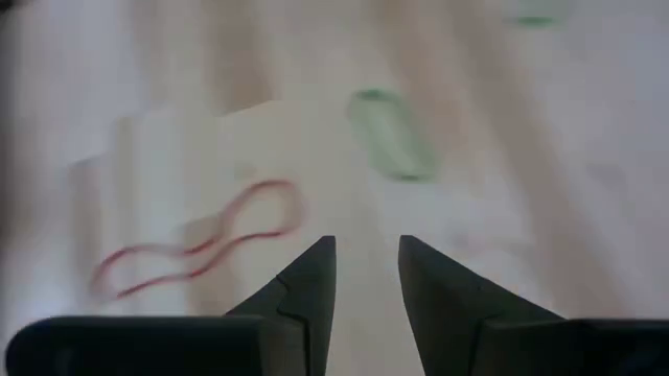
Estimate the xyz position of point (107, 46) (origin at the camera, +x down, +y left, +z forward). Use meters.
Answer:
(-0.126, 0.201, 0.293)

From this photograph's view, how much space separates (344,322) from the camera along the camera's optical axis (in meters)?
0.210

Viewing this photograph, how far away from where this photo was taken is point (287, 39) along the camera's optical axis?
0.270 meters

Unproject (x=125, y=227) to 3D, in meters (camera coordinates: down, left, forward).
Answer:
(0.027, 0.154, 0.246)

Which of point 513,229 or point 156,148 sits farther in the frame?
point 156,148

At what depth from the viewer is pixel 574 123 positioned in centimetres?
22.2

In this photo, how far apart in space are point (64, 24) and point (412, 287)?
389 mm

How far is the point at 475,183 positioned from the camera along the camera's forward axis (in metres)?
0.221

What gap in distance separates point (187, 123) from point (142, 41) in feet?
0.319

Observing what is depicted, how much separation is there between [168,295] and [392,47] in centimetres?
23.9

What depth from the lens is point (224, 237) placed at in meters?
0.234

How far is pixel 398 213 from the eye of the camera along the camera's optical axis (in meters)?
0.223

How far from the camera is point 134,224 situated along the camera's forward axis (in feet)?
0.807

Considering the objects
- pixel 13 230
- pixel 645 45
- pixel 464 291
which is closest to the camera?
pixel 464 291

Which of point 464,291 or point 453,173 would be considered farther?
point 453,173

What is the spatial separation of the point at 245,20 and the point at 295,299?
0.915ft

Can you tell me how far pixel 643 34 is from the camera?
0.231 metres

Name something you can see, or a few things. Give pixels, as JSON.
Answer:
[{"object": "green band", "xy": [392, 133]}, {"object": "red figure-eight band", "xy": [200, 251]}]
